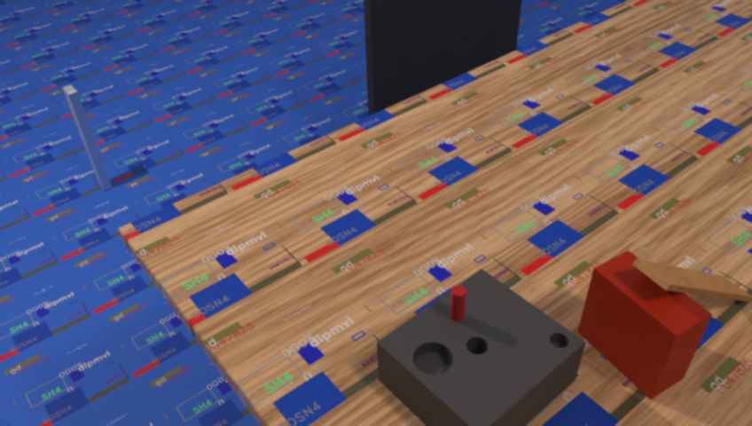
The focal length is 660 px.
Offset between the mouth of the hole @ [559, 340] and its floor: 15 mm
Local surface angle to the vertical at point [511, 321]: 90°
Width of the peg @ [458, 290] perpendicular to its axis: 15 mm
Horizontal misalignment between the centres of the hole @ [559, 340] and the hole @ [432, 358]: 135 mm
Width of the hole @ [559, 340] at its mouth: 20 mm
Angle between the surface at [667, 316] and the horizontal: 0°
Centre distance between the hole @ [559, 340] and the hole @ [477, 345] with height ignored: 86 mm
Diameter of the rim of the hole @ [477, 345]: 23 mm
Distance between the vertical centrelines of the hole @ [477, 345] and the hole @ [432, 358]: 50 mm
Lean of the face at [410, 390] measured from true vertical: 0°
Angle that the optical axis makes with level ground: 40°
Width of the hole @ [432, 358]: 41 mm
